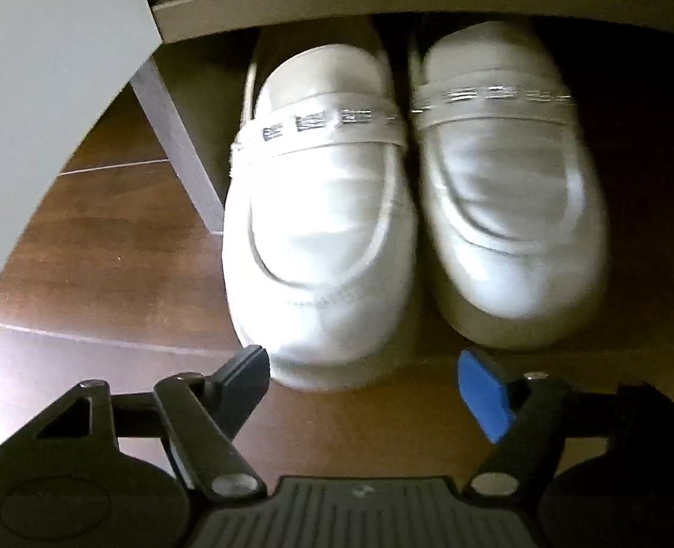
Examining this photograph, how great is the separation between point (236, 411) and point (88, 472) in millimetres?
66

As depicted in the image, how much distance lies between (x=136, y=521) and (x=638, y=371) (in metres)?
0.22

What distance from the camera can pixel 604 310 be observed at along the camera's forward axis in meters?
0.20

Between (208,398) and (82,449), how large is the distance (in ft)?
0.16

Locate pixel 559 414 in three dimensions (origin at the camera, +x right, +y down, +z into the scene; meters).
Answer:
(0.047, 0.031, 0.083)

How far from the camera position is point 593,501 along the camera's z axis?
0.164ft

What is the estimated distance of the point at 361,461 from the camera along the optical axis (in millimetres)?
188

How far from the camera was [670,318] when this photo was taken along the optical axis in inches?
7.37

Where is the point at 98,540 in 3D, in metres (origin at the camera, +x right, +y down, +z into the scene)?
(-0.033, 0.036, 0.045)

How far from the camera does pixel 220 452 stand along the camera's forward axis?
0.07 meters

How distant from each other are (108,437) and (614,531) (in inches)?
3.34

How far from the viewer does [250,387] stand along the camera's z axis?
13.3 cm

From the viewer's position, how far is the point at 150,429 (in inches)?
3.67

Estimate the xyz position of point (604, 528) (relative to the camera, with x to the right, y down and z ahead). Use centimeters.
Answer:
(3.5, 3.5, 4.4)

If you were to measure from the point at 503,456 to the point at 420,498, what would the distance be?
1.9cm

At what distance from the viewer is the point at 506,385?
4.26 inches

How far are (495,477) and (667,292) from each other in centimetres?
20.6

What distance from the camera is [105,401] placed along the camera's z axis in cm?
8.7
